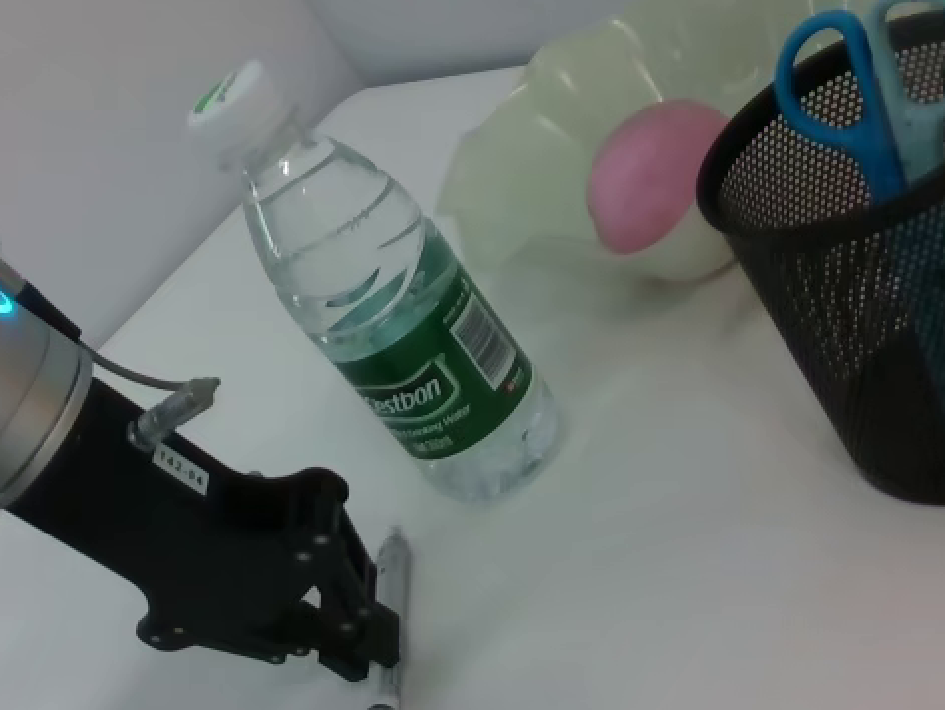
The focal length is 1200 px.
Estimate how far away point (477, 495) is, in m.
0.462
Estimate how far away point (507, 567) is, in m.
0.427
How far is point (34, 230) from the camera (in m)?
0.846
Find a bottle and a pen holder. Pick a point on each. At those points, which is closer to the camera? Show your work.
Bottle: at (373, 286), depth ≈ 40.7 cm
Pen holder: at (862, 282), depth ≈ 28.7 cm
Comparison: 28.7 < 40.7
Closer: pen holder
